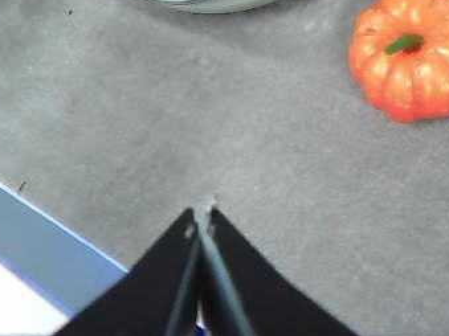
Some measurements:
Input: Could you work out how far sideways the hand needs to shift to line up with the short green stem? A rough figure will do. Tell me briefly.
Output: 5 in right, roughly.
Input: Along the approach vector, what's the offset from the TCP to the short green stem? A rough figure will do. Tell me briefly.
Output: 8 in ahead.
